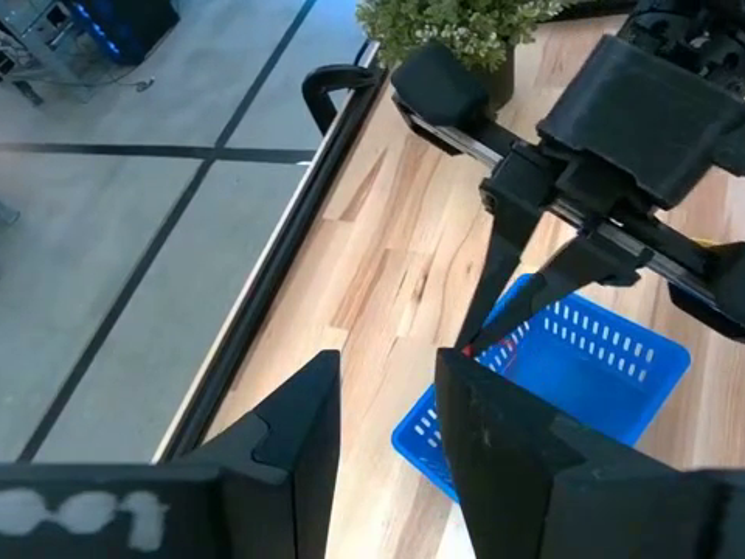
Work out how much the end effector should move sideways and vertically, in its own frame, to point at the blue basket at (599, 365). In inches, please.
6.6 inches right, 4.7 inches down
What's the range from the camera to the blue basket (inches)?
roughly 13.9 inches
